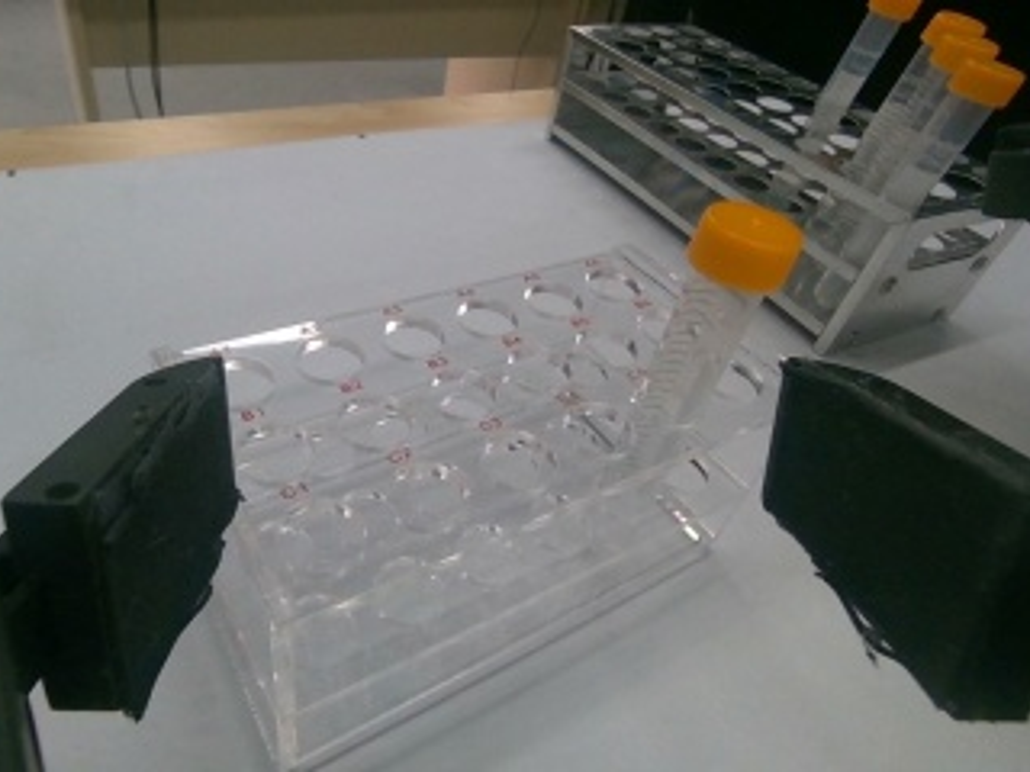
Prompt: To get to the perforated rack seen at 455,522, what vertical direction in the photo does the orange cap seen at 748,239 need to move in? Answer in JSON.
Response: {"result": "down"}

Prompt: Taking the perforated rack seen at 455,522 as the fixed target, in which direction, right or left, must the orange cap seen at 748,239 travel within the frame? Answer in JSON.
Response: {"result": "left"}

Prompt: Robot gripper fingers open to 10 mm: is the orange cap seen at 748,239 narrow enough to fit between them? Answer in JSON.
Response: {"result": false}

